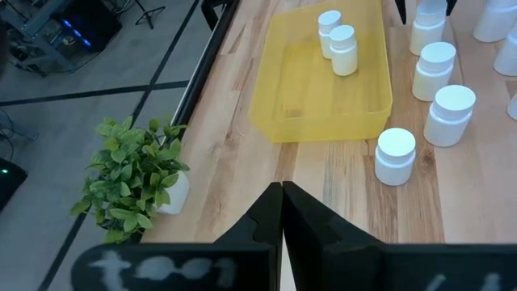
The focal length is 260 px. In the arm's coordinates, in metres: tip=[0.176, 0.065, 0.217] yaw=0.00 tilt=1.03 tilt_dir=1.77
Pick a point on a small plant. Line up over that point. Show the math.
Small plant: at (137, 166)
Where the gripper would land: (338, 285)
Gap right in the image ≈ -0.209 m
Gap up in the image ≈ 0.125 m
Image right, in the arm's axes = (cos(yaw), sin(yaw)) = (cos(0.00), sin(0.00)) = (1.000, 0.000)
Image up, in the arm's axes = (-sin(yaw), cos(yaw)) = (0.000, 1.000)
Move = gap right · image right + gap up · image up = -0.209 · (1.000, 0.000) + 0.125 · (0.000, 1.000) = (-0.209, 0.125) m
Target = tip + move = (0.176, 0.065) + (-0.209, 0.125) = (-0.033, 0.190) m
Length of the move = √((-0.209)² + 0.125²) = 0.244 m
Lined up before the move (within 0.02 m)? 0.244 ≥ 0.02, so no
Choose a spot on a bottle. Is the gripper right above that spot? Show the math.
Bottle: at (449, 115)
Where the gripper would land: (338, 285)
Gap right in the image ≈ 0.148 m
Gap up in the image ≈ 0.143 m
Image right, in the arm's axes = (cos(yaw), sin(yaw)) = (cos(0.00), sin(0.00)) = (1.000, 0.000)
Image up, in the arm's axes = (-sin(yaw), cos(yaw)) = (0.000, 1.000)
Move = gap right · image right + gap up · image up = 0.148 · (1.000, 0.000) + 0.143 · (0.000, 1.000) = (0.148, 0.143) m
Target = tip + move = (0.176, 0.065) + (0.148, 0.143) = (0.324, 0.208) m
Length of the move = √(0.148² + 0.143²) = 0.206 m
Lined up (within 0.02 m)? 0.206 ≥ 0.02, so no
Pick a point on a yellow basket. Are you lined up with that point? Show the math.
Yellow basket: at (315, 105)
Where the gripper would land: (338, 285)
Gap right in the image ≈ 0.010 m (as if seen from straight overhead; perspective puts the point's pixel left of the landing spot)
Gap up in the image ≈ 0.259 m
Image right, in the arm's axes = (cos(yaw), sin(yaw)) = (cos(0.00), sin(0.00)) = (1.000, 0.000)
Image up, in the arm's axes = (-sin(yaw), cos(yaw)) = (0.000, 1.000)
Move = gap right · image right + gap up · image up = 0.010 · (1.000, 0.000) + 0.259 · (0.000, 1.000) = (0.010, 0.259) m
Target = tip + move = (0.176, 0.065) + (0.010, 0.259) = (0.186, 0.324) m
Length of the move = √(0.010² + 0.259²) = 0.259 m
Lined up (within 0.02 m)? 0.259 ≥ 0.02, so no
